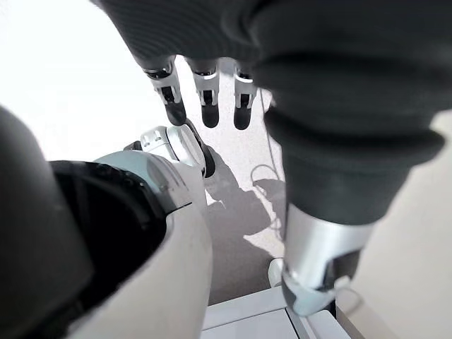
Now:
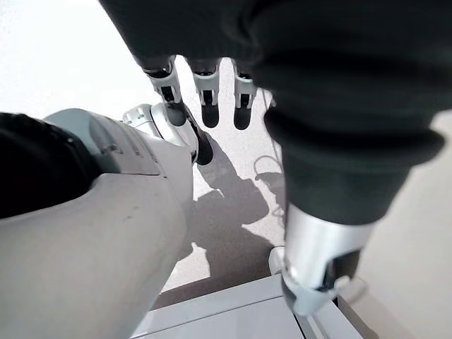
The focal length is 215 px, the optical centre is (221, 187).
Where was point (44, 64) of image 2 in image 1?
[56, 80]
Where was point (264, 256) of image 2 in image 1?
[264, 267]
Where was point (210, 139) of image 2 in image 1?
[212, 153]
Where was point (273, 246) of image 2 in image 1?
[273, 258]
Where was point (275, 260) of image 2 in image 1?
[274, 272]
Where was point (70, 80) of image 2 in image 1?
[80, 95]
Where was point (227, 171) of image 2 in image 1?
[228, 184]
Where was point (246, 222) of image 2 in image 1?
[246, 233]
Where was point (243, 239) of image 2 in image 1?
[243, 250]
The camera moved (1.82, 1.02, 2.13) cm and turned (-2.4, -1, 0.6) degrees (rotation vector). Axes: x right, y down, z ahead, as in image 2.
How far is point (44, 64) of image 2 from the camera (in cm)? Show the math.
Same point in image 1: (56, 80)
Lens distortion: small
With the camera's turn undone = (56, 80) rotated by (2.4, 1, -0.6) degrees = (57, 72)
Disparity in x = 57 - 44 = 13 px
Pixels from centre = 57 - 221 = -164 px
Depth = (focal length * move right - pixels from centre * move ahead) / disparity = (215 * 1.82 - (-164) * 2.13) / 13 = (391.3 - (-349.32)) / 13 = 740.62 / 13 = 57.0 cm
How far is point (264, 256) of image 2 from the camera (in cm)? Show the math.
Same point in image 1: (264, 267)
Lens distortion: small
With the camera's turn undone = (264, 267) rotated by (2.4, 1, -0.6) degrees = (268, 257)
Disparity in x = 268 - 264 = 4 px, too small to triangulate
Depth by eye: about 77.5 cm
